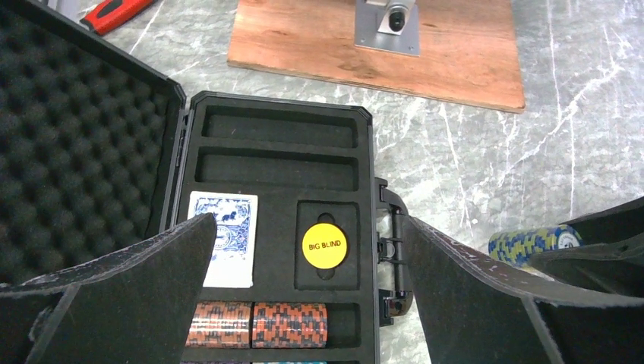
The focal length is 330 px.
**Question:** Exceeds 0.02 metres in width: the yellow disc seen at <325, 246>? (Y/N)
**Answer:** Y.

